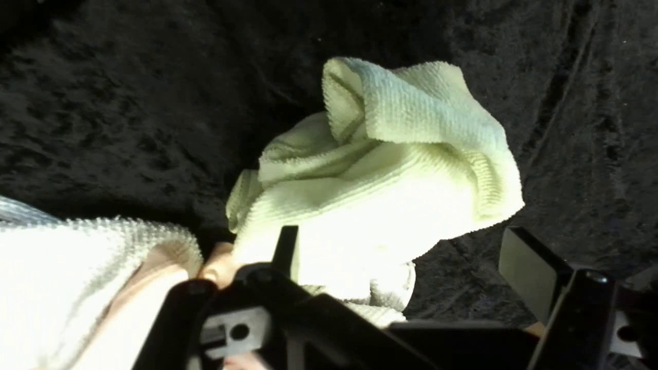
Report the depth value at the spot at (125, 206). 0.250 m
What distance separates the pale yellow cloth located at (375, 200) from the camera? 0.177 m
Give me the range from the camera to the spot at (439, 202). 0.182 m
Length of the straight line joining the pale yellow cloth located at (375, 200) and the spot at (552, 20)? 0.178 m
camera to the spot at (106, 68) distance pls 0.197 m
